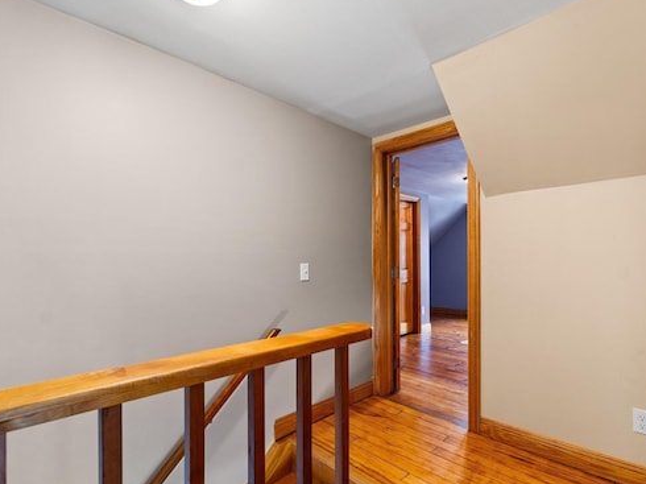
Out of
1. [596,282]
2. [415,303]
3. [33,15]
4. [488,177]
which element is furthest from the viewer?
[415,303]

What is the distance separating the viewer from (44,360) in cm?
140

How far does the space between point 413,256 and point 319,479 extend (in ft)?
11.7

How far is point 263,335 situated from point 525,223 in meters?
1.70

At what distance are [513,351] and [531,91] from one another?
143cm

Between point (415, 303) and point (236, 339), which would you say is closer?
point (236, 339)

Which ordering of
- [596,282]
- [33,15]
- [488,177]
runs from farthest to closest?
1. [488,177]
2. [596,282]
3. [33,15]

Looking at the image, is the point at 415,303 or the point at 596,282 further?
the point at 415,303

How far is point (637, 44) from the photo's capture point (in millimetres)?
1293

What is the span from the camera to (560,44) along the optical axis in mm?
1410

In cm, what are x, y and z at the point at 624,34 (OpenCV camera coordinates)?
(117, -79, 129)

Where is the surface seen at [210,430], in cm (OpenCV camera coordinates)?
(-60, 102, 183)

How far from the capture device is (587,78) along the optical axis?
1.44m

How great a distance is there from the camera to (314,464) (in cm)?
192

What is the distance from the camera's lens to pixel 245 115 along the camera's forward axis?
6.77ft

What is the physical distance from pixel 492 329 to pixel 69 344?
7.26ft

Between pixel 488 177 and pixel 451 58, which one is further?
pixel 488 177

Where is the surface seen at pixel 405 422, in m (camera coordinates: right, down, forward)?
(0.57, 1.24, 2.24)

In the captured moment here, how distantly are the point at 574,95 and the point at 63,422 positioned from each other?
2.62 meters

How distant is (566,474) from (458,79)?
210cm

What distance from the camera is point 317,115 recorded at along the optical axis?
2.43 meters

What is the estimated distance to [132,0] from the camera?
1425 mm

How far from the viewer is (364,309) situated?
2678 millimetres
